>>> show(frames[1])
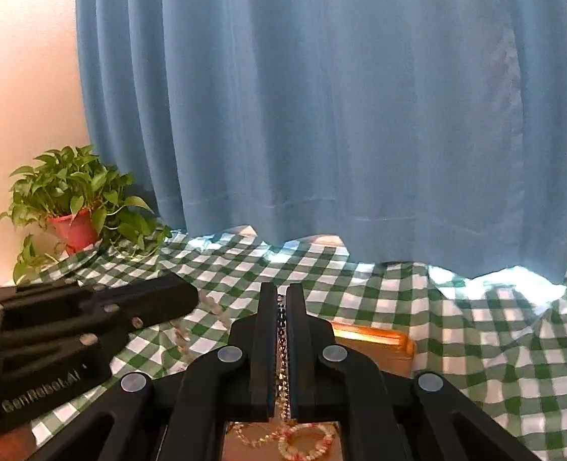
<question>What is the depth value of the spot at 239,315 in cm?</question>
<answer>About 49.1 cm.</answer>
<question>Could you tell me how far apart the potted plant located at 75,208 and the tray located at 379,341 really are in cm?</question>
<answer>About 63.5 cm.</answer>
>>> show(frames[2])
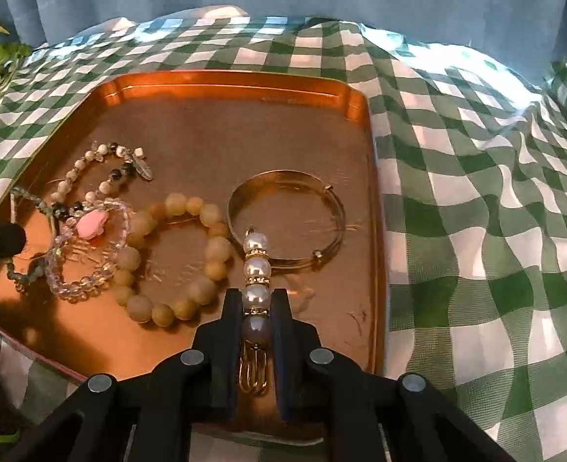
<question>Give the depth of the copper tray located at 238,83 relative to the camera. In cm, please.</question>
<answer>About 24.1 cm.</answer>
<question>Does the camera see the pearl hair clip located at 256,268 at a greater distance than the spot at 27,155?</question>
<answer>No.</answer>
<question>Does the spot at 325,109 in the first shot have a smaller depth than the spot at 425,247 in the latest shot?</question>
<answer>No.</answer>
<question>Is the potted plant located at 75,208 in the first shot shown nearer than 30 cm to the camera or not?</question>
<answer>No.</answer>
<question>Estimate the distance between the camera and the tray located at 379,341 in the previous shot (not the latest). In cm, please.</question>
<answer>About 40.9 cm.</answer>
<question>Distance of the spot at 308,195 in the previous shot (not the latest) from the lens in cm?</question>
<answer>About 64.7 cm.</answer>
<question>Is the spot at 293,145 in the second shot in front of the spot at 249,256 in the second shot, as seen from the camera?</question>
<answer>No.</answer>
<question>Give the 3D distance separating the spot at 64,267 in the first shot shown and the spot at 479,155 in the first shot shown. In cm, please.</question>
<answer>About 90.2 cm.</answer>
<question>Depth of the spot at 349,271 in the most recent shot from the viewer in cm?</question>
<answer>About 14.7 cm.</answer>
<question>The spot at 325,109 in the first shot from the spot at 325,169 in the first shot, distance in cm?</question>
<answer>About 12.2 cm.</answer>
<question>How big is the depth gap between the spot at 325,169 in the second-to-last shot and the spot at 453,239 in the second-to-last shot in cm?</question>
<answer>About 13.7 cm.</answer>
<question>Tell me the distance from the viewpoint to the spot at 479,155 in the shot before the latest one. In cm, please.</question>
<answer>About 39.7 cm.</answer>
